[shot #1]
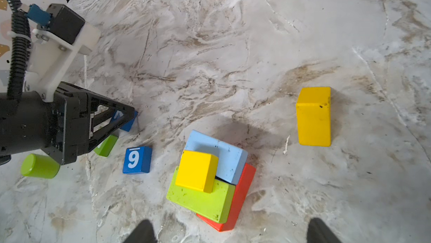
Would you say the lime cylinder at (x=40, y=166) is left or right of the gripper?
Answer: Left
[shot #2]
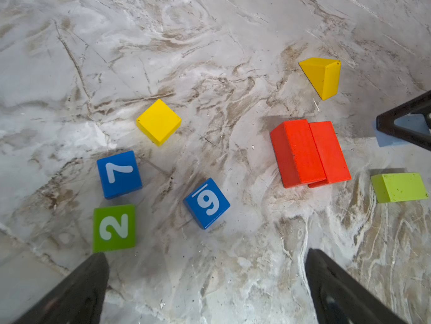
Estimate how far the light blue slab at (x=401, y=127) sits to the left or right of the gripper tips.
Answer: 0.190 m to the right
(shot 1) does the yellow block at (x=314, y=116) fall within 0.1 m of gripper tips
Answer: No
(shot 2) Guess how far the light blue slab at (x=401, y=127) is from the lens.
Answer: About 0.209 m
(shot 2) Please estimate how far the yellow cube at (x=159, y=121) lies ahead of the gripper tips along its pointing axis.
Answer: About 0.125 m
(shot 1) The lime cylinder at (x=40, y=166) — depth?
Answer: About 0.344 m
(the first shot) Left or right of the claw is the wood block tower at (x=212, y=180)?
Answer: Left
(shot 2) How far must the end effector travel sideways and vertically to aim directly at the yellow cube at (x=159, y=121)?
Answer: 0.044 m to the left and 0.015 m up
